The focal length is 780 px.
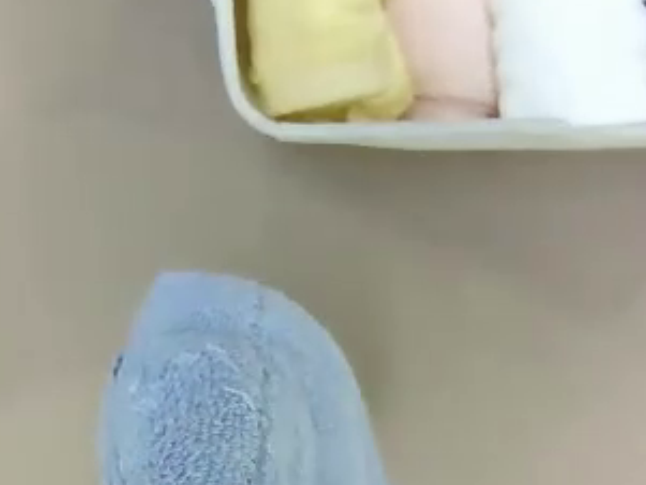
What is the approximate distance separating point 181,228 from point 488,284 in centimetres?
20.3

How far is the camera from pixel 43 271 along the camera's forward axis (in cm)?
49.7

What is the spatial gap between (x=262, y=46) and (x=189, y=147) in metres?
0.117

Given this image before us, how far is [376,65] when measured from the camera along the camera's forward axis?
393 mm

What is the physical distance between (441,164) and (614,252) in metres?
0.134

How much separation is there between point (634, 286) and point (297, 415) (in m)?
0.413

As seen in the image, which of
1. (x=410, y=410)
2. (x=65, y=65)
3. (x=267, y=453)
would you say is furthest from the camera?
(x=410, y=410)

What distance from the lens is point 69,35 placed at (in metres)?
0.472

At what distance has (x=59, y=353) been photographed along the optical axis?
0.506m

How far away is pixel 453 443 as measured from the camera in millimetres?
522

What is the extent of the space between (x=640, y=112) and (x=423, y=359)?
0.231 meters

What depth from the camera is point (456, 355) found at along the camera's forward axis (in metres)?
0.512

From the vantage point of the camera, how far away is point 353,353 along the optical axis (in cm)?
51.0

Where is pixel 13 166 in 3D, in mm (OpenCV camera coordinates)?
(-202, -54, 485)

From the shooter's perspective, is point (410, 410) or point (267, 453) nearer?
point (267, 453)

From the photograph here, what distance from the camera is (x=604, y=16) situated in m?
0.345

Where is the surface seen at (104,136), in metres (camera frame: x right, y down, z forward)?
(-0.139, -0.070, 0.484)

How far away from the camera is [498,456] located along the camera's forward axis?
0.525 meters

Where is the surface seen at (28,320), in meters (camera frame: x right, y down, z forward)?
(-0.200, 0.051, 0.502)

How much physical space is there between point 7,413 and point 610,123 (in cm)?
43.3

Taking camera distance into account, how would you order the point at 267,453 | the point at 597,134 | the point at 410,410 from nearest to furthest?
the point at 267,453 < the point at 597,134 < the point at 410,410
